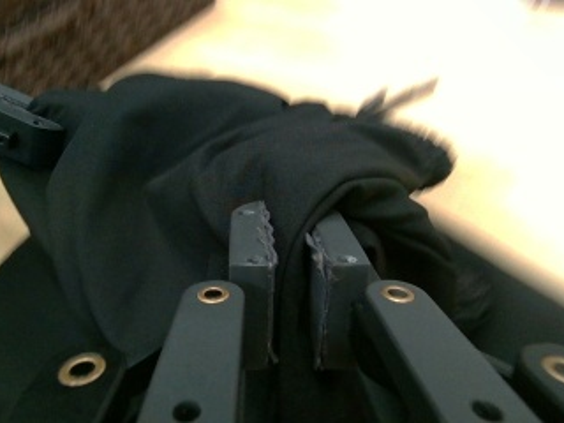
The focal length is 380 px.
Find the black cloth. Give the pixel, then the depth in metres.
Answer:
(170, 177), 0.146 metres

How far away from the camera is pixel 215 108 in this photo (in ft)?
0.54

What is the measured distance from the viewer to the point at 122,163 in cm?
15.7

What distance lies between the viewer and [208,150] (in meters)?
0.14

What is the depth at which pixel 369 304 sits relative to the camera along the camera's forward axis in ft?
0.23

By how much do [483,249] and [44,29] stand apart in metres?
0.37

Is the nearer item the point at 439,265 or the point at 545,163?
the point at 439,265

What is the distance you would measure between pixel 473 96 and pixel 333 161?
201mm

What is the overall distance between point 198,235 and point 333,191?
5.7 cm

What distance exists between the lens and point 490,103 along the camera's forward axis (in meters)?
0.25

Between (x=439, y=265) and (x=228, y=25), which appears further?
(x=228, y=25)

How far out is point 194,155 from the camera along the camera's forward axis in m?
0.14

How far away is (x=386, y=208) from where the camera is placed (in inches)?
4.01

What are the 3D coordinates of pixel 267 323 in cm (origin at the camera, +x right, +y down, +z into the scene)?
(-0.3, 2.3, 7.9)

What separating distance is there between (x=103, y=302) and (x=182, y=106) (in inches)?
3.39

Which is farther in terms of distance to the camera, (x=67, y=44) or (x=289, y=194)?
(x=67, y=44)

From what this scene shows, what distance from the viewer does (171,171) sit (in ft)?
0.49

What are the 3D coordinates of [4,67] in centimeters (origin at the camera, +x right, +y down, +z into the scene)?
(-23.5, -12.2, 30.4)
